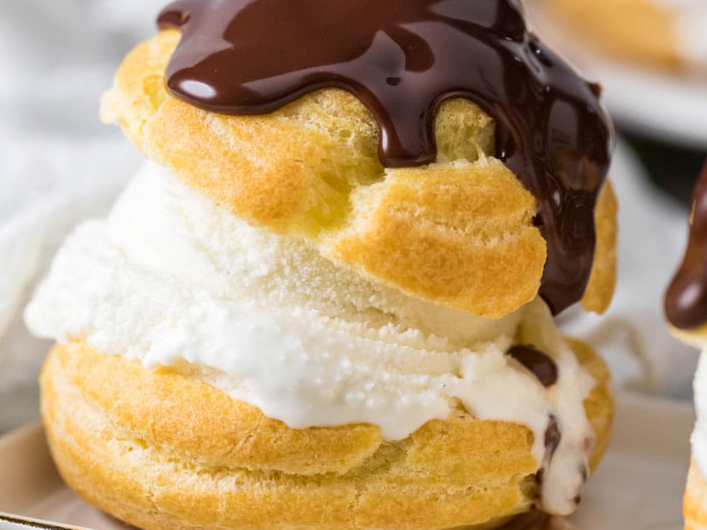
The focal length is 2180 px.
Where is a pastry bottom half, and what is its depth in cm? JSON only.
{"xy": [279, 466], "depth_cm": 27.5}
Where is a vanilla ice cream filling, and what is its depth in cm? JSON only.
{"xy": [304, 329], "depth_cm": 27.7}
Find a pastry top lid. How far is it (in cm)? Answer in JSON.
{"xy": [407, 69], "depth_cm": 27.7}
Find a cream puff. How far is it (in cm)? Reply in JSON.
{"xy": [339, 262], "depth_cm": 27.5}
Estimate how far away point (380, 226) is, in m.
0.270
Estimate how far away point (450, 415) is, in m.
0.280
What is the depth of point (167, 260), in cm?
28.9
